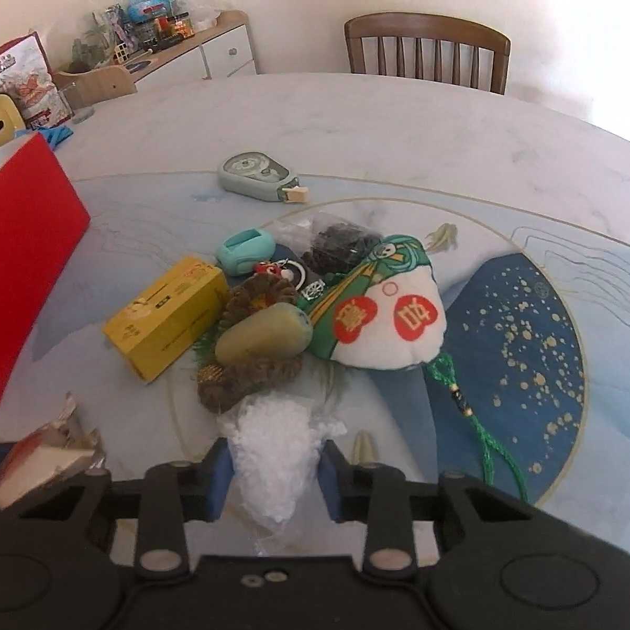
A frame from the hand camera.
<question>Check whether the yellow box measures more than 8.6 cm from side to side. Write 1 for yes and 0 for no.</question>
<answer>0</answer>
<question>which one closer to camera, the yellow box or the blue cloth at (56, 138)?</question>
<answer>That would be the yellow box.</answer>
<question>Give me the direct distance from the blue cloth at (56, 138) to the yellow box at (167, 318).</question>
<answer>Around 55.1 cm.</answer>
